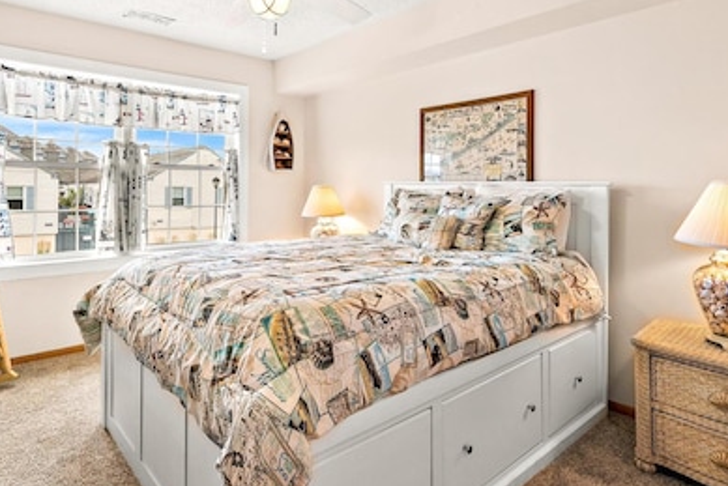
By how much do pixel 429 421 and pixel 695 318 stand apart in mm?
1820

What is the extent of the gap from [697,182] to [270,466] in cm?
261

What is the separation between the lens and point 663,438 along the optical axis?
242 centimetres

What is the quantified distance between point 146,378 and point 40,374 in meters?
1.84

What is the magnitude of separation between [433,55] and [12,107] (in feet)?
10.6

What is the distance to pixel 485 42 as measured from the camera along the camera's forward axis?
324cm

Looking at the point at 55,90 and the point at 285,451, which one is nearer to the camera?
the point at 285,451

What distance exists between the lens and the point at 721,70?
2.54 meters

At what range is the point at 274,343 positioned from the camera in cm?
142

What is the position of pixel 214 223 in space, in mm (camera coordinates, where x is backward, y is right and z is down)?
(-4648, -1531, -220)

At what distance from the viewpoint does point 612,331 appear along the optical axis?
3.07 meters

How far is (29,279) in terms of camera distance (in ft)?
11.2

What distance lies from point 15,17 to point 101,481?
10.5 ft

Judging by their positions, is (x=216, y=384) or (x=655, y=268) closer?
(x=216, y=384)

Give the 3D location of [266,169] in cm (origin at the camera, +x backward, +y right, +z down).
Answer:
(-484, -105, -80)

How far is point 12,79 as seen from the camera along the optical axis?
10.5 feet

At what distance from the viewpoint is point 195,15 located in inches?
132

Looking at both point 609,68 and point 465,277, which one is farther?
point 609,68

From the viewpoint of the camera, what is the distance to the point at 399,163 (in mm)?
4194

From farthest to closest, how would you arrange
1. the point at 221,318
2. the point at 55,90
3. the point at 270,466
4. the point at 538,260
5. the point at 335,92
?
1. the point at 335,92
2. the point at 55,90
3. the point at 538,260
4. the point at 221,318
5. the point at 270,466

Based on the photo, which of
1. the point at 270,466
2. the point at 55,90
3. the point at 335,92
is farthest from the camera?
the point at 335,92

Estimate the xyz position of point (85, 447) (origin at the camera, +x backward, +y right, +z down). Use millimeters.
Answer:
(-2423, -1431, 1025)

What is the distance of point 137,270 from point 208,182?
247cm
